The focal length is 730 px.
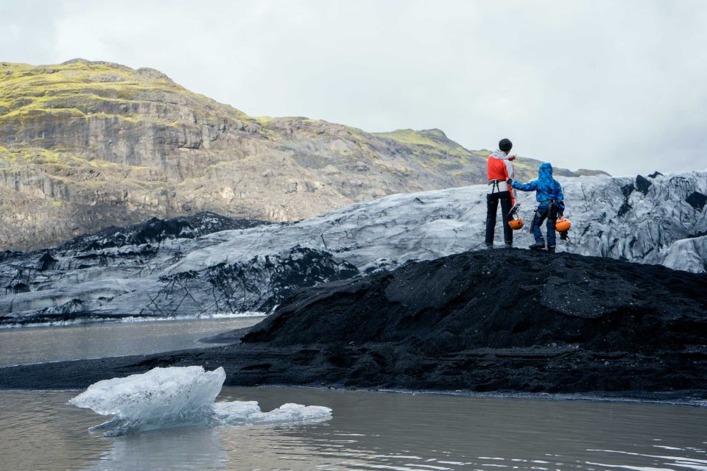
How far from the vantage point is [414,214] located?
129 feet

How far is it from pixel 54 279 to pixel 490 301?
3672 centimetres

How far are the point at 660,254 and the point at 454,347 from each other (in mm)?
20295

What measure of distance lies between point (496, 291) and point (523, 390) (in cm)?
298

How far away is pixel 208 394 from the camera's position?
7578 millimetres

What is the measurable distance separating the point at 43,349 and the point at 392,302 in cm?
1087

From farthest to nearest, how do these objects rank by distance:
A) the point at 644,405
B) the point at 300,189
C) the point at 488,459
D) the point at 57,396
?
the point at 300,189 > the point at 57,396 > the point at 644,405 > the point at 488,459

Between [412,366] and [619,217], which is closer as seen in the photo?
[412,366]

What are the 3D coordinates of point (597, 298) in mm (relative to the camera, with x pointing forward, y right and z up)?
(10852, 3646, -940)

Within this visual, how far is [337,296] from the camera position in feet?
45.6

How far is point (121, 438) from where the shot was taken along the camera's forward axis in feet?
22.3

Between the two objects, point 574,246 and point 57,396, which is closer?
point 57,396

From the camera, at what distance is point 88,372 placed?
12.1 m

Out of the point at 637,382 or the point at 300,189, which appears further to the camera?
the point at 300,189

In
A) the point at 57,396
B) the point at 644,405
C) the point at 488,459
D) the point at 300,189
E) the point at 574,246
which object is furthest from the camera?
the point at 300,189

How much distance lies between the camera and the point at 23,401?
9.63m

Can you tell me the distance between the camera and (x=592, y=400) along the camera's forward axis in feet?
26.9

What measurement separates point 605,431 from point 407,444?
5.85 ft

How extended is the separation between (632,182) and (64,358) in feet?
91.5

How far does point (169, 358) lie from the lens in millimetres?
12656

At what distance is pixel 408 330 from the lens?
1217 cm

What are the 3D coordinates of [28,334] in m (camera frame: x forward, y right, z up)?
(28.05, -12.55, -3.82)

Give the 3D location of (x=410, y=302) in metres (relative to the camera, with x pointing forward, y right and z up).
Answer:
(12.63, 0.99, -1.16)
